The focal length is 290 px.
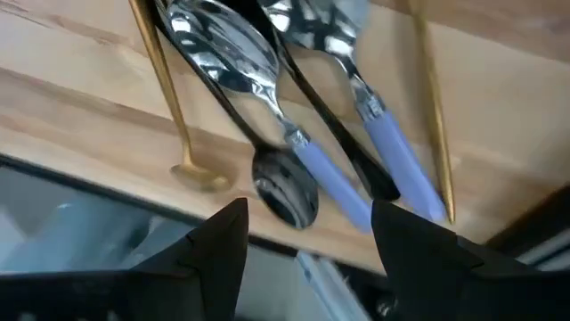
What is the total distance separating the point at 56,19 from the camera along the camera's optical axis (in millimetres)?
141

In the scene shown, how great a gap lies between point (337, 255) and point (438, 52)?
0.566ft

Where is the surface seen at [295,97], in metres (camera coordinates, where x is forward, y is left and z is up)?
(0.141, -0.002, 0.031)

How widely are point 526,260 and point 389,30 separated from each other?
0.514 feet

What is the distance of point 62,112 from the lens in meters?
0.19

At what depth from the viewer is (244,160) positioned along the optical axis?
181 millimetres

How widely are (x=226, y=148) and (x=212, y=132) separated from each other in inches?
0.52

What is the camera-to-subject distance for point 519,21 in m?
0.10

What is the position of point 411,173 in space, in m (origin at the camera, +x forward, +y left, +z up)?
(0.148, -0.062, -0.007)

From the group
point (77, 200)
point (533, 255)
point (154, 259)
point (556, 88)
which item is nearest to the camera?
point (154, 259)

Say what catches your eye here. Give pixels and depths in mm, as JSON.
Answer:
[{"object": "black spoon", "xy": [285, 188], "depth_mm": 177}]

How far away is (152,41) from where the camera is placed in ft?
0.44

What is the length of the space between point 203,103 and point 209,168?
0.05m

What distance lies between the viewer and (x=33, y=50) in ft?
0.52

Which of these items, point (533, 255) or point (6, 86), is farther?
point (6, 86)

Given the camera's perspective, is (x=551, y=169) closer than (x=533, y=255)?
Yes

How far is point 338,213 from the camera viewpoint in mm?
195

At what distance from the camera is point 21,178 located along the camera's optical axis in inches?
10.37
